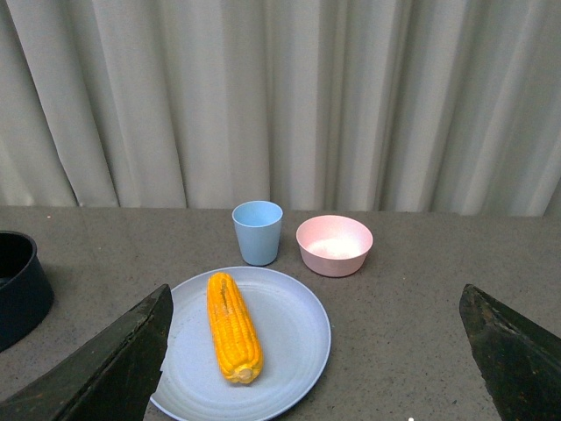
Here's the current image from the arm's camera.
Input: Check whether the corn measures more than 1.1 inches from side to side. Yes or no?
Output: yes
